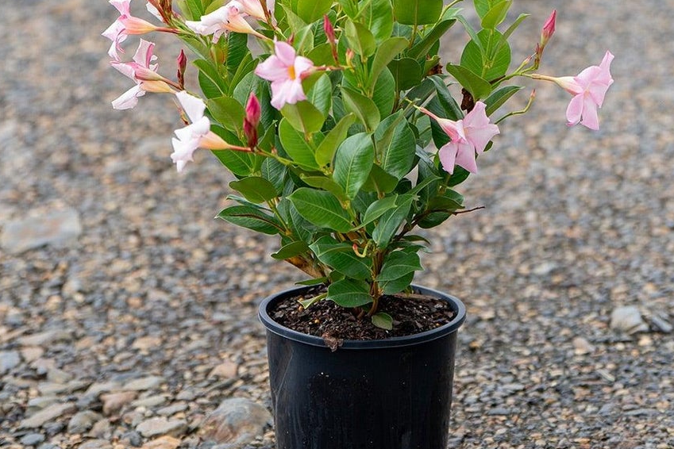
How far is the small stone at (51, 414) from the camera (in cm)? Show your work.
Opposite edges: (20, 425), (75, 405)
Physical span: about 13.2 cm
Span in pixels = sqrt((75 - 20)^2 + (425 - 405)^2) = 59 px
Focal length: about 1380 px
Depth = focal length * physical span / span in pixels = 1380 * 13.2 / 59 = 308.7 cm
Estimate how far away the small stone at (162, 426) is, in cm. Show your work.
Opposite edges: (136, 430), (188, 425)
Physical span: about 11.6 cm
Span in pixels = sqrt((188 - 136)^2 + (430 - 425)^2) = 52 px
Depth = focal length * physical span / span in pixels = 1380 * 11.6 / 52 = 307.8 cm
